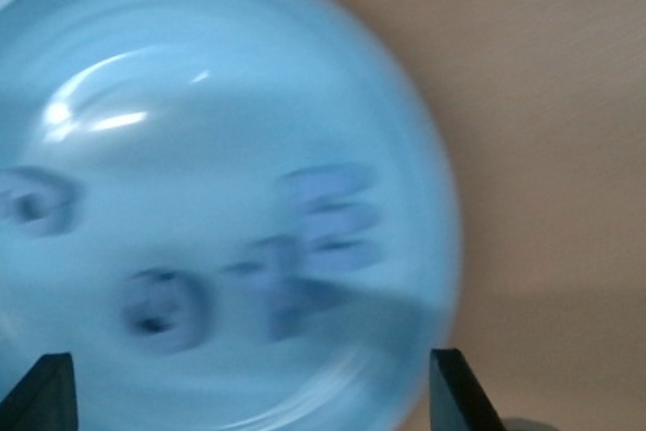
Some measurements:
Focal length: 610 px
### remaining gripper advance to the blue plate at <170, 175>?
approx. 67 millimeters

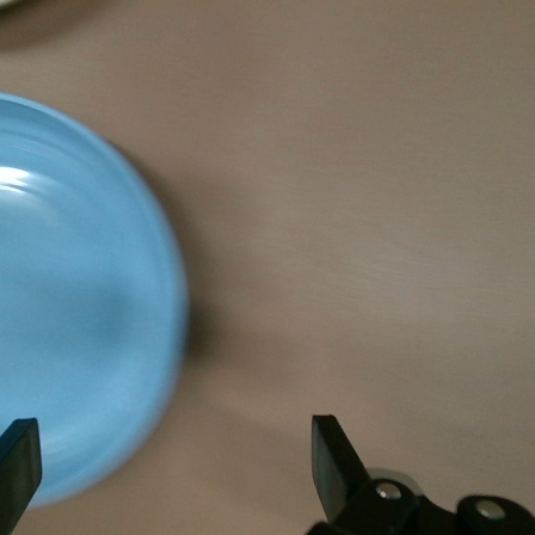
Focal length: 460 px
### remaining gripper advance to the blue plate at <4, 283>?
approx. 77 millimeters

